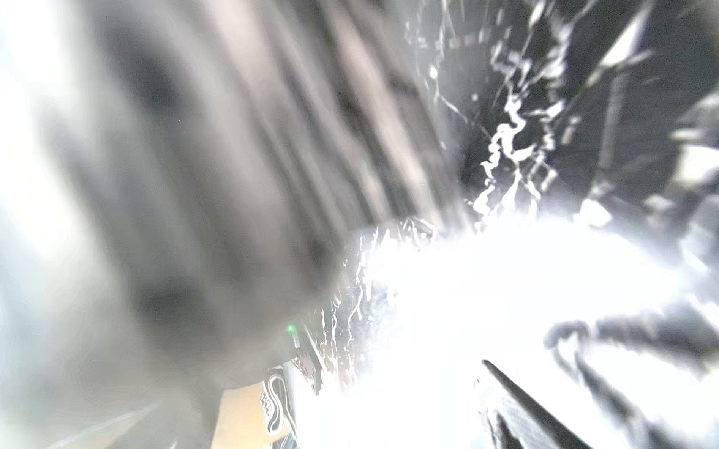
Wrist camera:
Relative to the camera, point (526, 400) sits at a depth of 2.9 inches.
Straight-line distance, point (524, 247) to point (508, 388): 1.8 inches.
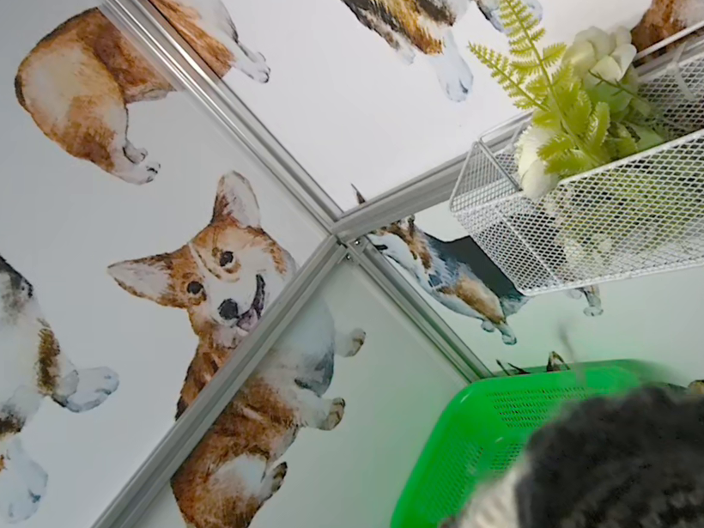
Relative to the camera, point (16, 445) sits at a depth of 28.3 inches.
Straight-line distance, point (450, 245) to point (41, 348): 19.0 inches.
